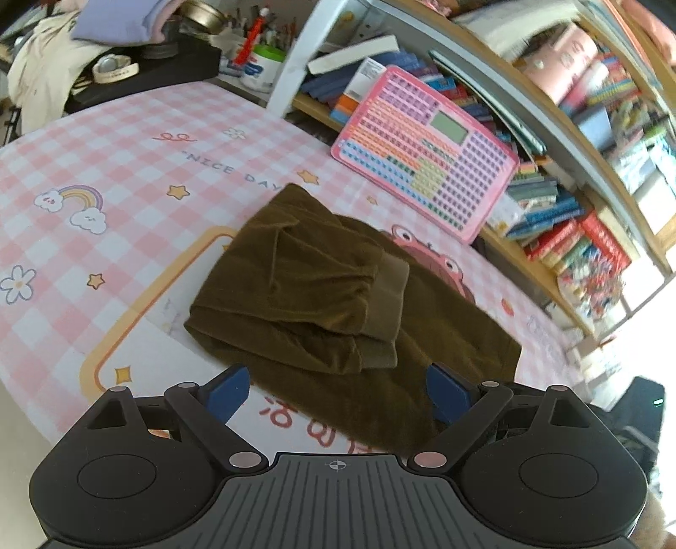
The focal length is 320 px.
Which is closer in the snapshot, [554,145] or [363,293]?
[363,293]

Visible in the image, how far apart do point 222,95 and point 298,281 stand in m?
0.50

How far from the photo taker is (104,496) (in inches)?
1.53

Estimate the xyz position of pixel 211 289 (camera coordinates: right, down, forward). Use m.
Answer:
(-0.089, -0.001, 0.208)

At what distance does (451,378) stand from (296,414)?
141 millimetres

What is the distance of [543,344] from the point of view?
19.76 inches

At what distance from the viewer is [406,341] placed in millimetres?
298

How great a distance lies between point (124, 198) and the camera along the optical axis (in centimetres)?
25.4

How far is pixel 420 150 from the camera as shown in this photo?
1.660ft

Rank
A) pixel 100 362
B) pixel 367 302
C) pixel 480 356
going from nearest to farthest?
pixel 100 362
pixel 367 302
pixel 480 356

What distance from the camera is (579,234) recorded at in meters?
0.60

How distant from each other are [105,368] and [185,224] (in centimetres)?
15.9

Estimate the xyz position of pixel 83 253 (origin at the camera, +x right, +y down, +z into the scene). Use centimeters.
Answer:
(-21.5, -3.2, 20.0)

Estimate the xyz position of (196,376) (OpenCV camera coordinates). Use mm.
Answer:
(-100, 60, 200)

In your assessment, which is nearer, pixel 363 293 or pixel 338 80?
pixel 363 293

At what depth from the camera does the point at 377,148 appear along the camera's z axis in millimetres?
506

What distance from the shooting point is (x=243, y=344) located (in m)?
0.21

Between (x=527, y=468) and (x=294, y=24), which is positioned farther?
(x=294, y=24)

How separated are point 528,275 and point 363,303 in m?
0.52

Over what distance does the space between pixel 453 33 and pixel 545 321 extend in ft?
1.94

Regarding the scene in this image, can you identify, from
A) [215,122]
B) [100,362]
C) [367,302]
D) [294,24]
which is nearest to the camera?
[100,362]

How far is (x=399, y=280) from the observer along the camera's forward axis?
0.947 feet

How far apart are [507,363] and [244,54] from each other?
28.20 inches
